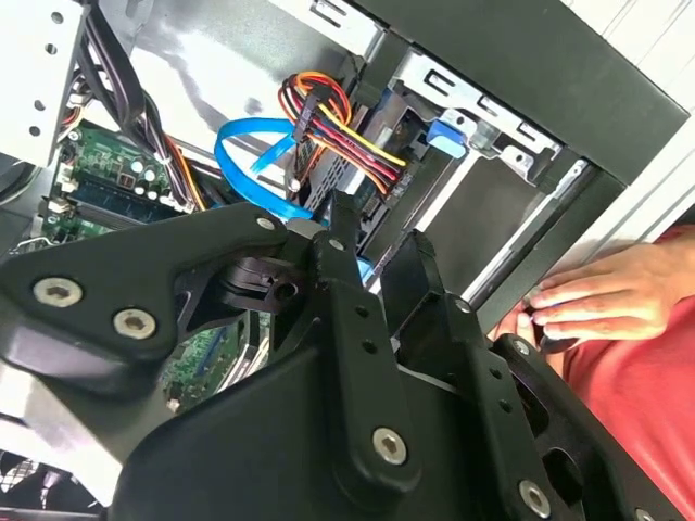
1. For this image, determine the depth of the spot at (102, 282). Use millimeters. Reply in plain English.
In this image, the depth of the spot at (102, 282) is roughly 70 millimeters.
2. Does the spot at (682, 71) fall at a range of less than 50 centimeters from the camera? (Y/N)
Y
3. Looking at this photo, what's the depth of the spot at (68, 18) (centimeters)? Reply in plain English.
Along the camera's viewing axis, the spot at (68, 18) is 13.5 centimeters out.
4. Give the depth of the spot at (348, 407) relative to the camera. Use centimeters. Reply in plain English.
The distance between the lens and the spot at (348, 407) is 6.6 centimeters.
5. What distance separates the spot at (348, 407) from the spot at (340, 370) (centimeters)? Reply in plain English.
The Euclidean distance from the spot at (348, 407) to the spot at (340, 370) measures 0.8 centimeters.
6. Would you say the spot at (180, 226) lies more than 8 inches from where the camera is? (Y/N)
N
